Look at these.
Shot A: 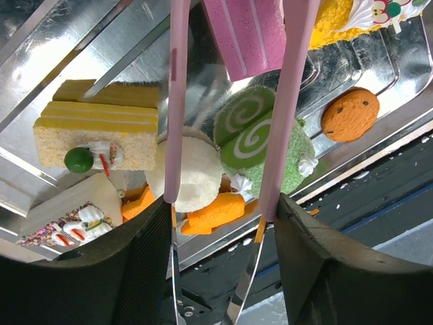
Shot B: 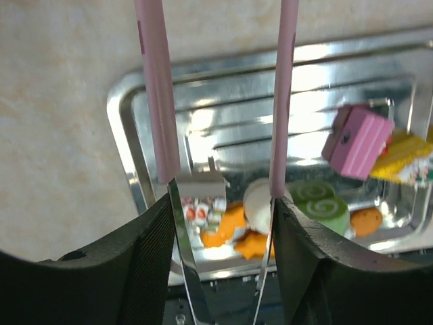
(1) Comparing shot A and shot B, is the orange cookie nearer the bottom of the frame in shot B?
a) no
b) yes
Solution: b
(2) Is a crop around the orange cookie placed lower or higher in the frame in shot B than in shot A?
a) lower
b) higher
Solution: a
